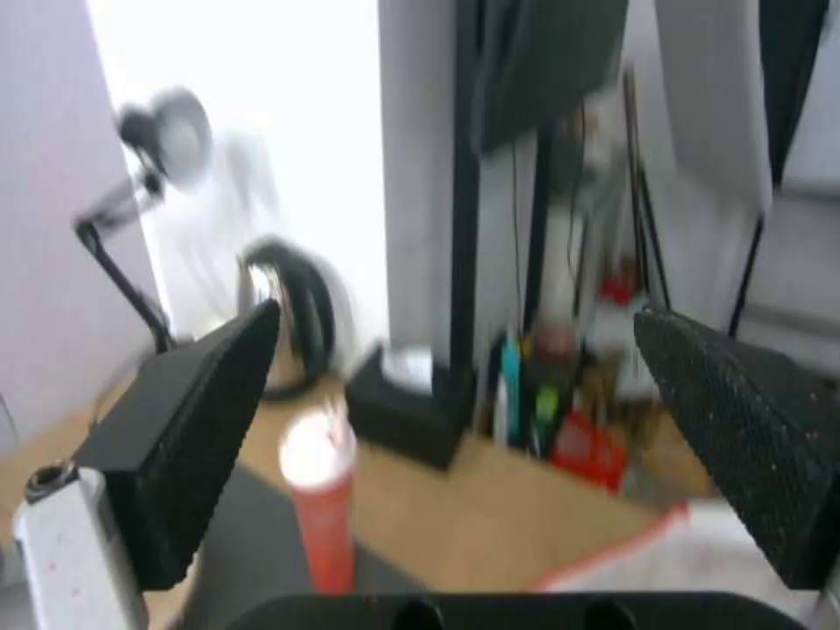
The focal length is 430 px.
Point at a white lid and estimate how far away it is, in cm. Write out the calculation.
Position in the image: (316, 453)
Edges: (279, 464), (354, 435)
Apparent size = √((354 − 279)² + (464 − 435)²) = 80 px
Real size ≈ 8.9 cm
Distance from the camera = focal length × real size ÷ apparent size = 430 × 8.9 ÷ 80 = 47.8 cm
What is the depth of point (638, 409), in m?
1.84
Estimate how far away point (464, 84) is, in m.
0.69
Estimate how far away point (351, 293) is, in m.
0.86
